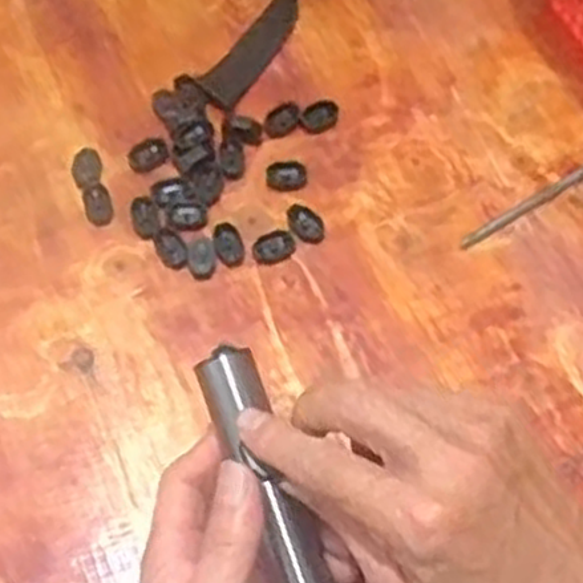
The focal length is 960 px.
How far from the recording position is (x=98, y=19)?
56.6 cm

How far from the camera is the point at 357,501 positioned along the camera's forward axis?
340mm

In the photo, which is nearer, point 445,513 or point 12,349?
point 445,513

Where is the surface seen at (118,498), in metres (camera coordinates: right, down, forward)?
(-0.080, 0.096, 0.439)

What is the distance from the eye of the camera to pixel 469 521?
1.096 ft

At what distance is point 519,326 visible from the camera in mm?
487

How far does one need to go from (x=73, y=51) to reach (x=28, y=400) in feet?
0.691

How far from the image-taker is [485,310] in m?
0.489

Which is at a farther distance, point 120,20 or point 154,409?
point 120,20

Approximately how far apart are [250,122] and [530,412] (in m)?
0.211

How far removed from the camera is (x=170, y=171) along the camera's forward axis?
0.513m

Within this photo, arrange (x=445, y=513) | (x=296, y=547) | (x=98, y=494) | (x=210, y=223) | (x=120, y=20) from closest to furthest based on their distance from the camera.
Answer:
(x=445, y=513) → (x=296, y=547) → (x=98, y=494) → (x=210, y=223) → (x=120, y=20)

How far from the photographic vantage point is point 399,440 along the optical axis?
0.346 meters

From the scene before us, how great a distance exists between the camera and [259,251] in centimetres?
49.8

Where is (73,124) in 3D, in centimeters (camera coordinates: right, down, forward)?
(-11.8, -9.0, 53.0)

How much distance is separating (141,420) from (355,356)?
109 millimetres

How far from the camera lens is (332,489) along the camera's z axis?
34.8 centimetres

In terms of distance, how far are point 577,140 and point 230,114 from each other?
19.2cm

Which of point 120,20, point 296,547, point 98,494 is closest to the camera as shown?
point 296,547

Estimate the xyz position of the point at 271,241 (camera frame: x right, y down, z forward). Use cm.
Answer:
(-1.0, -2.6, 49.8)

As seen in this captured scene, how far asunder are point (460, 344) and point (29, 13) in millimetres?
310

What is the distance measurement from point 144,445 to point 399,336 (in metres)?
0.138

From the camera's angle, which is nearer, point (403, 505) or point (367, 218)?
point (403, 505)
